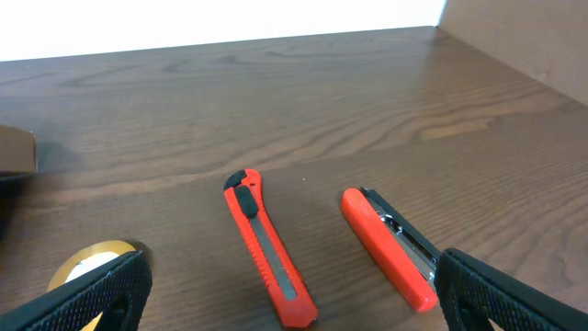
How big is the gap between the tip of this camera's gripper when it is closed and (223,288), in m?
0.135

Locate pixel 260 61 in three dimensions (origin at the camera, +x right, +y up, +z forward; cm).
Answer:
(-5.0, 16.8, 48.5)

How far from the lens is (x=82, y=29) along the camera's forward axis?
463 millimetres

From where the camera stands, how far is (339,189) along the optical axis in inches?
11.09

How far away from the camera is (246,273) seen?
21.8 centimetres

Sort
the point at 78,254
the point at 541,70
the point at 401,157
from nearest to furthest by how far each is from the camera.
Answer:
the point at 78,254, the point at 401,157, the point at 541,70

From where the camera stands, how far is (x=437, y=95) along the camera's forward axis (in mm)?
422

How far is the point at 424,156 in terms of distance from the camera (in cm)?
32.1

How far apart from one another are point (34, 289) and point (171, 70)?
337 mm

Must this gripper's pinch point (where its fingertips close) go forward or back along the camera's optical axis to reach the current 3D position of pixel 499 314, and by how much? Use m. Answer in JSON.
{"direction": "back", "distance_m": 0.027}

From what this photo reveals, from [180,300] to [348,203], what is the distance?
0.144 m

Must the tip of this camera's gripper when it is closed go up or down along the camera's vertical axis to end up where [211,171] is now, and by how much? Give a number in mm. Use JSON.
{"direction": "up", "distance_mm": 28}

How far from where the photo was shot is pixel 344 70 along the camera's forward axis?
1.540 feet

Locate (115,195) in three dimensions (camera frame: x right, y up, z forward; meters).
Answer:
(-0.159, -0.028, 0.268)

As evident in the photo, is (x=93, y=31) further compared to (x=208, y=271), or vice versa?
(x=93, y=31)

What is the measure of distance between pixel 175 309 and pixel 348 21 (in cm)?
57.5

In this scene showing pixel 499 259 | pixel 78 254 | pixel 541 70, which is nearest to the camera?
pixel 78 254

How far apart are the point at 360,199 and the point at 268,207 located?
8.0 centimetres

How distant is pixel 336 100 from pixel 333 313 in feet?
0.906

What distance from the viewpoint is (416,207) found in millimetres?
269

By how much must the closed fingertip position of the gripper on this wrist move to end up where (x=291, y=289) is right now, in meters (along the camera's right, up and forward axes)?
(0.000, -0.049, 0.106)

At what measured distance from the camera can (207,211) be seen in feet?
0.848

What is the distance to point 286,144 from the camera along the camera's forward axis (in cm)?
33.0

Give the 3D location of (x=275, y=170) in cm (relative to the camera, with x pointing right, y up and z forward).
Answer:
(-1.6, -0.6, 29.9)

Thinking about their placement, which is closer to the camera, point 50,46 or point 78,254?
point 78,254

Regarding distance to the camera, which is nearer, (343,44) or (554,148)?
(554,148)

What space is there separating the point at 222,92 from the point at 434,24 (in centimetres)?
51.7
